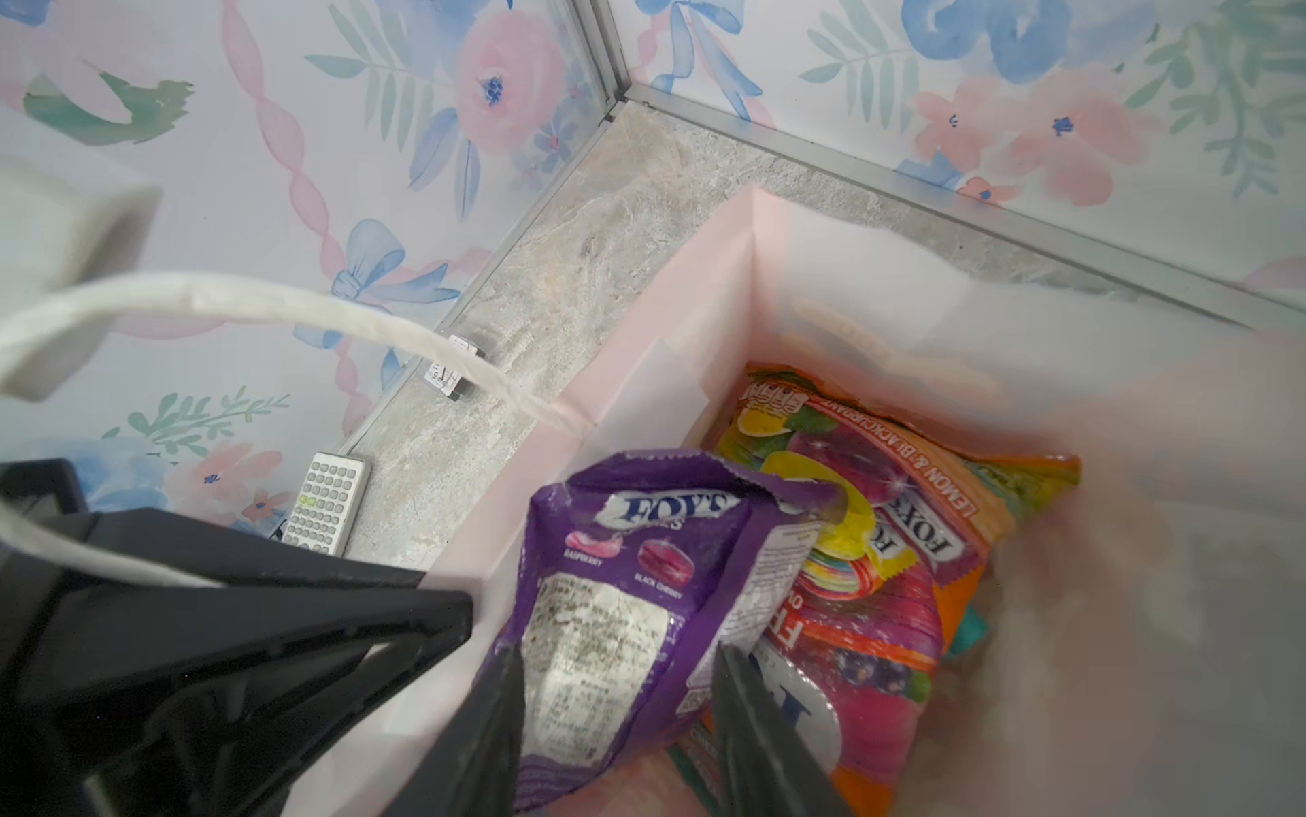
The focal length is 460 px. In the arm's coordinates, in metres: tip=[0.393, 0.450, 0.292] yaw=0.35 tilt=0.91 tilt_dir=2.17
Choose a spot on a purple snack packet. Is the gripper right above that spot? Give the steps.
Purple snack packet: at (621, 566)
Going straight down, the gripper lands at: (664, 653)
Offset right in the image ≈ -0.007 m
Offset up in the image ≈ 0.022 m
Image right, in the arm's axes = (cos(yaw), sin(yaw)) = (cos(0.35), sin(0.35)) = (0.939, 0.343)
Image up, in the arm's axes = (-sin(yaw), cos(yaw)) = (-0.343, 0.939)
Move = offset right × image right + offset up × image up = -0.007 × (0.939, 0.343) + 0.022 × (-0.343, 0.939) = (-0.014, 0.018) m
Target = tip + move = (0.393, 0.450) + (-0.014, 0.018) = (0.379, 0.468) m
Distance to move = √((-0.014)² + 0.018²) = 0.023 m
Lined up (within 0.02 m)? 0.023 ≥ 0.02, so no
